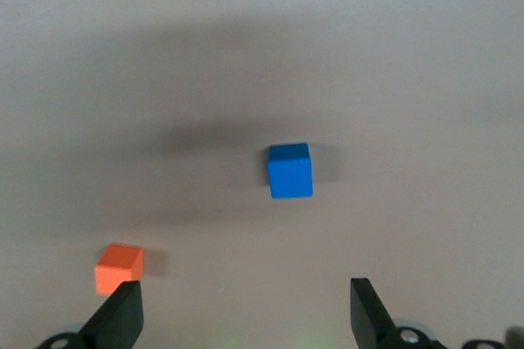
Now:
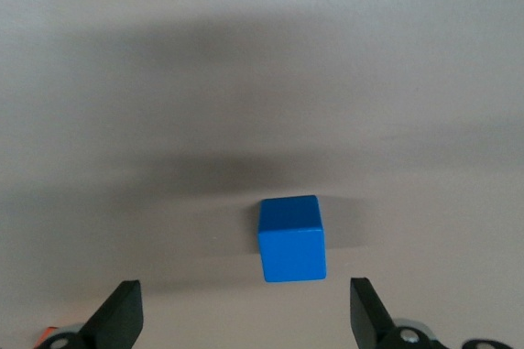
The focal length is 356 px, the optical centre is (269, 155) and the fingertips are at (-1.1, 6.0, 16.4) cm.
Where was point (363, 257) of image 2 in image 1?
[341, 188]
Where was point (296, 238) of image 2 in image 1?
[293, 165]
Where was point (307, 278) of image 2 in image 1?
[300, 195]
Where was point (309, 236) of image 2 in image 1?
[301, 164]
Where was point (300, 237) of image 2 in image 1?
[295, 165]
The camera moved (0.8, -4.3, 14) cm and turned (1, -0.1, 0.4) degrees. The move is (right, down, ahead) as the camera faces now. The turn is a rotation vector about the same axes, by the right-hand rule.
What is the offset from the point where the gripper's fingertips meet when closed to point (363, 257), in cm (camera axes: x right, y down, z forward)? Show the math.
Match in image 1: (341, 188)
Lens distortion: small
Without the rotation = (341, 188) rotated by (-1, 0.1, -0.4) degrees = (342, 194)
Shift in y = 194 - 257 = -63 px
Pixels from centre = 194 - 155 = 39 px
Depth = (focal length * move down - pixels from centre * move ahead) / shift = (356 * (-4.3) - 39 * 14) / (-63) = (-1530.8 - 546) / (-63) = -2076.8 / (-63) = 33.0 cm
Right of the camera = (x - centre x) * depth / focal length = (363 - 269) * 33.0 / 356 = 8.7 cm
Down from the camera = (y - centre y) * depth / focal length = (257 - 155) * 33.0 / 356 = 9.5 cm
From the fingertips = (right, down, depth) - fingertips = (8.7, 9.5, 33.0) - (-1.1, 6.0, 16.4) = (9.8, 3.5, 16.6) cm
If I closed now, would that point be between the fingertips? no
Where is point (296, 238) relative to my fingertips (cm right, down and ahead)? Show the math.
Match in image 1: (293, 165)
Lens distortion: small
Without the rotation = (293, 165) rotated by (-1, 0.1, -0.4) degrees = (294, 171)
Shift in y = 171 - 238 = -67 px
Pixels from centre = 171 - 155 = 16 px
Depth = (focal length * move down - pixels from centre * move ahead) / shift = (356 * (-4.3) - 16 * 14) / (-67) = (-1530.8 - 224) / (-67) = -1754.8 / (-67) = 26.2 cm
Right of the camera = (x - centre x) * depth / focal length = (296 - 269) * 26.2 / 356 = 2.0 cm
Down from the camera = (y - centre y) * depth / focal length = (238 - 155) * 26.2 / 356 = 6.1 cm
From the fingertips = (right, down, depth) - fingertips = (2.0, 6.1, 26.2) - (-1.1, 6.0, 16.4) = (3.1, 0.1, 9.8) cm
If I closed now, would that point be between the fingertips? no
